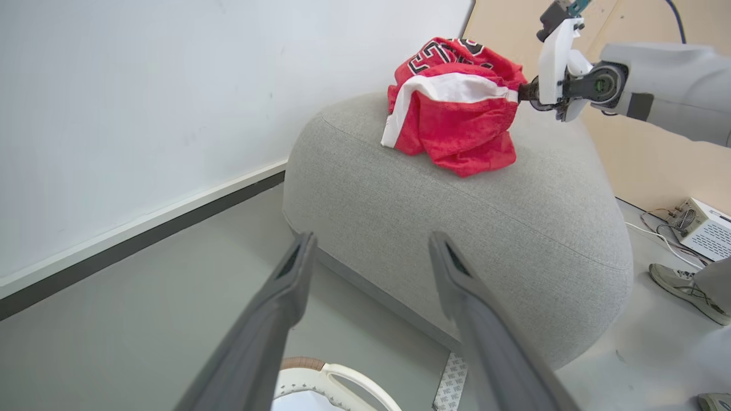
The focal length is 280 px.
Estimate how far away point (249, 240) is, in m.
0.638
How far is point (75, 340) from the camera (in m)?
0.394
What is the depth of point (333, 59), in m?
0.751
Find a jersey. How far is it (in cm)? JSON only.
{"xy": [457, 117], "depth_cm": 35.4}
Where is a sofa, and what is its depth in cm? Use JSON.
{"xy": [457, 211], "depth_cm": 37.6}
